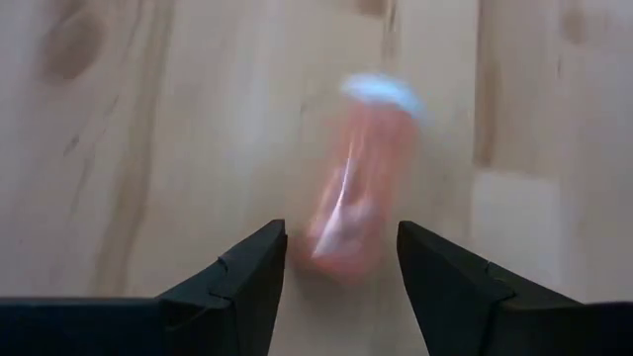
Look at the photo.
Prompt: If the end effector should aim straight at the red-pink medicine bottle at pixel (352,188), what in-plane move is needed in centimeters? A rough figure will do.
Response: right 0 centimeters, up 1 centimeter

